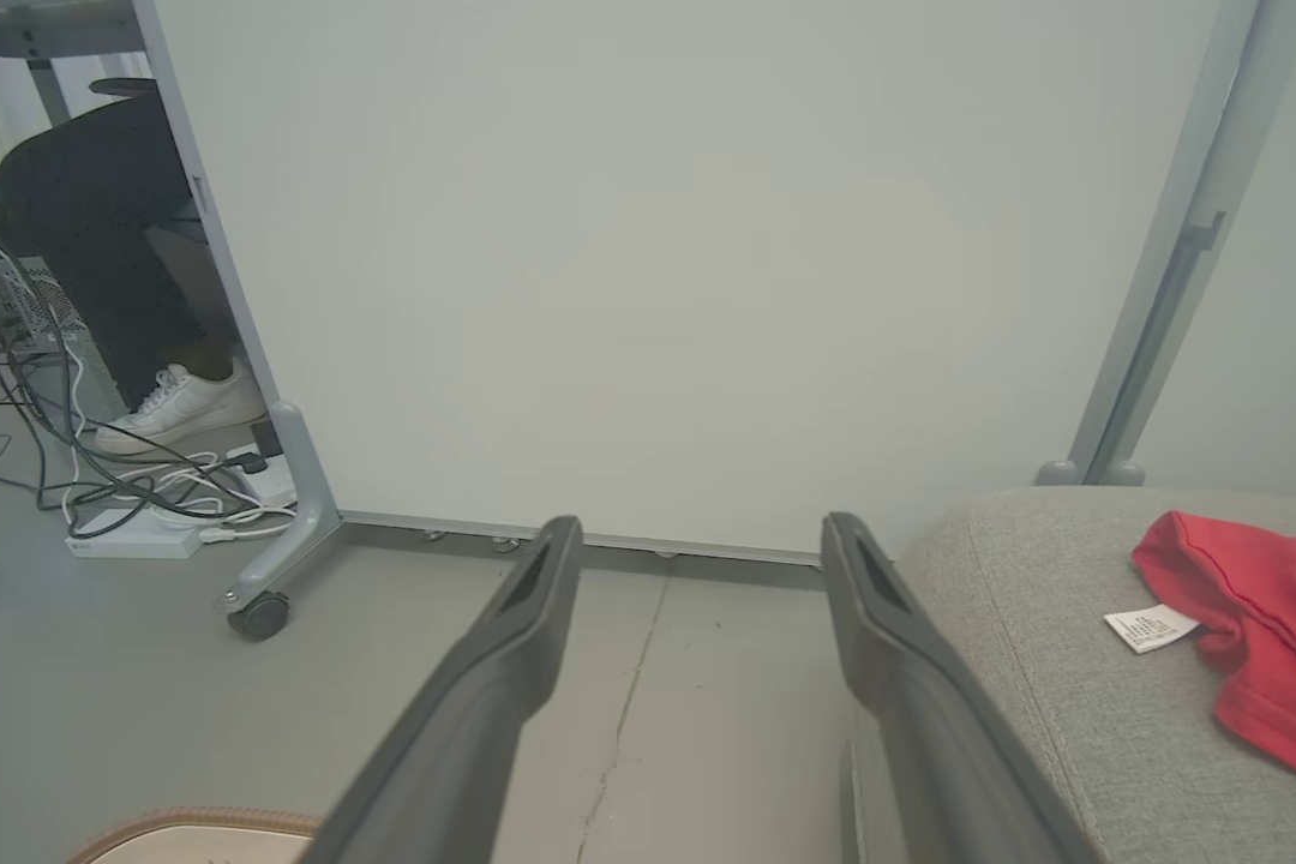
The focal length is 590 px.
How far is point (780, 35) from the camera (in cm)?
50.1
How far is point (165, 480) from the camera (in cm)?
101.3
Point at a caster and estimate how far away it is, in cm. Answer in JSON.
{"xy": [258, 619], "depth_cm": 72.3}
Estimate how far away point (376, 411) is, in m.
0.748
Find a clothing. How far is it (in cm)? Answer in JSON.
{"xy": [94, 178], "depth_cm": 100.4}
